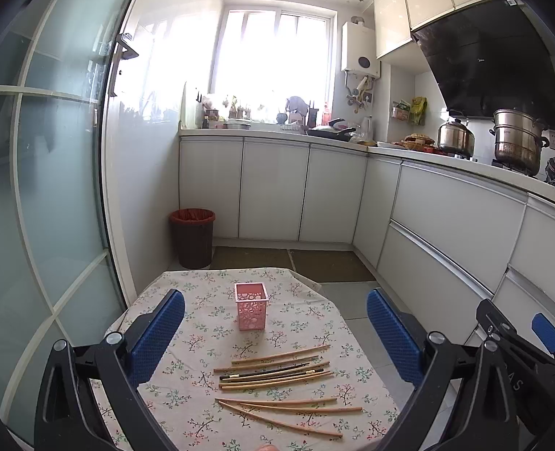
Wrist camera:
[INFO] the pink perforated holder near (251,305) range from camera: 19.7 inches
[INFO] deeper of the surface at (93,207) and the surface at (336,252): the surface at (336,252)
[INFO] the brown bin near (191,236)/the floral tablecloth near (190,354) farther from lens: the brown bin
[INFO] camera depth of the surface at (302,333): 20.9 inches
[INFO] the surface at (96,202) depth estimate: 16.1 inches
